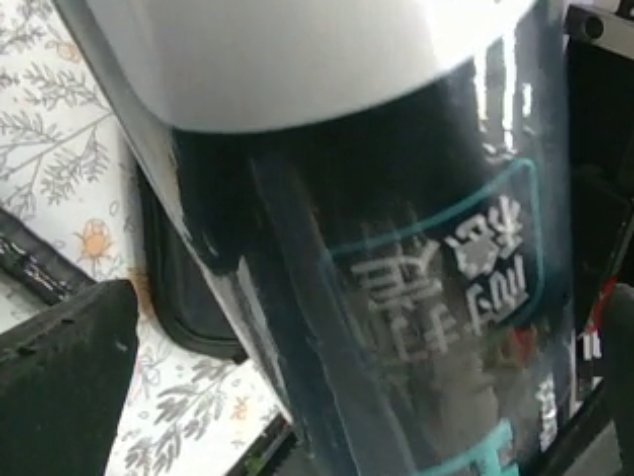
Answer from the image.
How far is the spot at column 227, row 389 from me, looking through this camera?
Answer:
467 millimetres
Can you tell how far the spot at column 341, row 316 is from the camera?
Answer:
127 millimetres
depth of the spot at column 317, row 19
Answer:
94 millimetres
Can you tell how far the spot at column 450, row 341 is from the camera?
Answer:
133 millimetres
